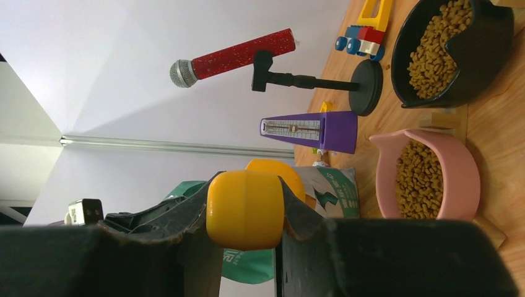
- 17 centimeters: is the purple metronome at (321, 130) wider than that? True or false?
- false
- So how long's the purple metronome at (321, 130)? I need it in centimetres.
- ~20.2 centimeters
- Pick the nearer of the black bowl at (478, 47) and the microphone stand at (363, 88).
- the black bowl
